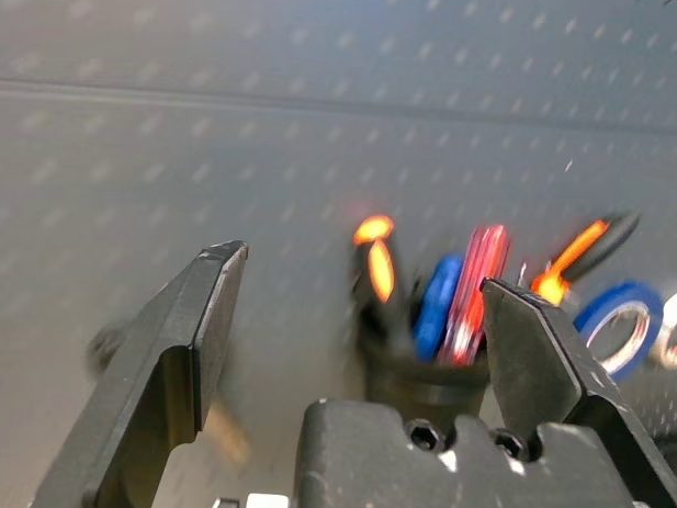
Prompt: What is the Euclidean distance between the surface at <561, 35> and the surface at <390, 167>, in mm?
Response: 131 millimeters

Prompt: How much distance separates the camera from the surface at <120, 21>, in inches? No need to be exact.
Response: 8 inches

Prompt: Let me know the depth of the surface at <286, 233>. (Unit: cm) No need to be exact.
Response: 26 centimeters

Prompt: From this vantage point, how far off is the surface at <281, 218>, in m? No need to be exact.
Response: 0.25 meters

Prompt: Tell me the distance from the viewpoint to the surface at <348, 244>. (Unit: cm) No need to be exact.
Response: 27 centimeters

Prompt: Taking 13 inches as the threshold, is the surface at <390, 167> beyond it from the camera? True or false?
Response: false

